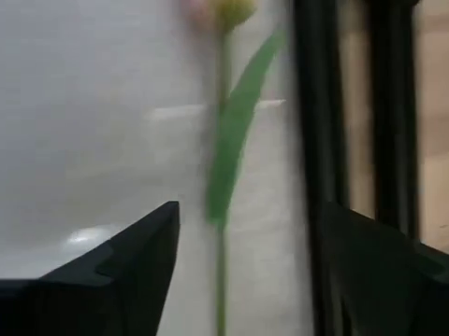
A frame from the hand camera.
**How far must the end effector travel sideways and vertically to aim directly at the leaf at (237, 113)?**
1 cm left and 2 cm up

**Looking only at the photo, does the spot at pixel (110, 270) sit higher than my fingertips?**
no

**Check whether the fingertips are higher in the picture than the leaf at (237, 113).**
no

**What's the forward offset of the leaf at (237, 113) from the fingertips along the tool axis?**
8 cm

